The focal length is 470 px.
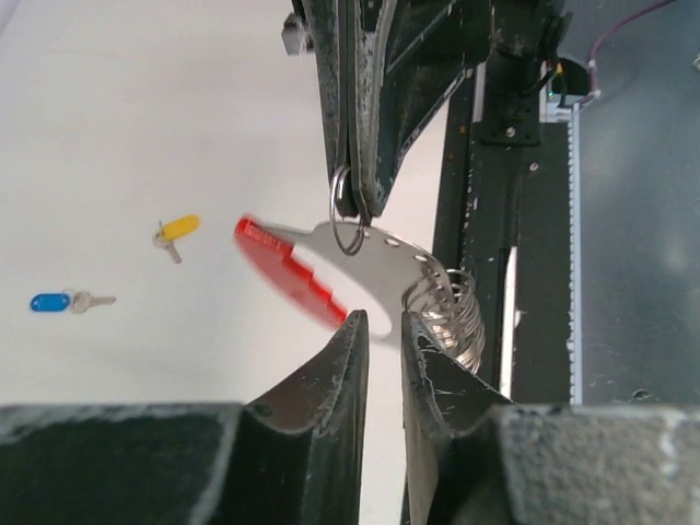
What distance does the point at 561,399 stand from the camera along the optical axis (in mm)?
447

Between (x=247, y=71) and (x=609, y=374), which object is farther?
(x=247, y=71)

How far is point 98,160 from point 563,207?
1.962 feet

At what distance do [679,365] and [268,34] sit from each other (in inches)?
26.48

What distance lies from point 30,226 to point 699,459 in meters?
0.739

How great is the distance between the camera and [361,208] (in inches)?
4.82

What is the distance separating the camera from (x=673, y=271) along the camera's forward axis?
474mm

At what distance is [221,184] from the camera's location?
1.995 feet

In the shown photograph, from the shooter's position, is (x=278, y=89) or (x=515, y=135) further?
(x=278, y=89)

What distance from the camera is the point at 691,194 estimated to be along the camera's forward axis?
1.650 ft

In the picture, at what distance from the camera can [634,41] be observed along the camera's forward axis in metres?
0.592

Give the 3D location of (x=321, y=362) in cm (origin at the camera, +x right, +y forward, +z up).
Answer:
(-0.6, 10.2, -2.1)

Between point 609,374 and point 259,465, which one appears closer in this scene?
point 259,465

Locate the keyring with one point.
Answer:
(452, 319)

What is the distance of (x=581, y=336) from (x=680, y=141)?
0.913 feet

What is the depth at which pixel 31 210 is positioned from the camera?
63.8 centimetres

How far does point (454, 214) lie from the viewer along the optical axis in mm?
547

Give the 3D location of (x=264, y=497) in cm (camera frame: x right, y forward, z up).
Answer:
(-0.8, 4.4, -2.2)
